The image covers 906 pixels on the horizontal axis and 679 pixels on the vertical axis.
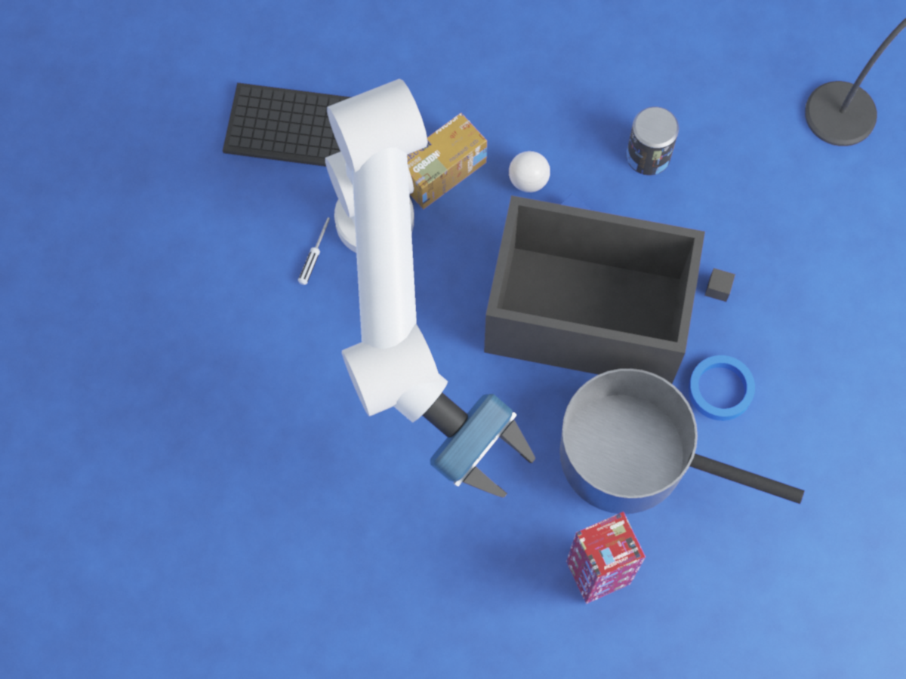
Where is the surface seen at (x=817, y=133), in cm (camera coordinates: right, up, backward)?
(60.7, 34.3, -256.0)

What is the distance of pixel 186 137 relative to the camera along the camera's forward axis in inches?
101.41

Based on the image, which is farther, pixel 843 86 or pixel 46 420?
pixel 843 86

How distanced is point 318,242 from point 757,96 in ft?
2.57

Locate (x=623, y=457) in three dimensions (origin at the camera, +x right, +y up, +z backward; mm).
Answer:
(264, -183, -2382)

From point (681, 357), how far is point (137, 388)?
33.55 inches

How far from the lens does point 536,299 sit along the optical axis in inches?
97.32

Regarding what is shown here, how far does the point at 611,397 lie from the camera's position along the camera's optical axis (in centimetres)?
241.4

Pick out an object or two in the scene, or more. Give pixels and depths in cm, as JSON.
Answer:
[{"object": "screwdriver", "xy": [312, 259], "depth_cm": 248.3}, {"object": "ball", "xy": [529, 171], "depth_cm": 248.3}]

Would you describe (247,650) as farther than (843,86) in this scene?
No

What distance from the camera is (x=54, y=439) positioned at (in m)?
2.40

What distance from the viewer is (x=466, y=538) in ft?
7.69

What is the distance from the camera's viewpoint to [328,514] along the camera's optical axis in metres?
2.36

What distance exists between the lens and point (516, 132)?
2578 mm

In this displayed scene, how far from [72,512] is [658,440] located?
0.91 metres

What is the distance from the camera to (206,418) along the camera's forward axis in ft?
7.90

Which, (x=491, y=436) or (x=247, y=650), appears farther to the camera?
(x=247, y=650)

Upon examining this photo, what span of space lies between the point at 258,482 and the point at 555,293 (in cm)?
56.0
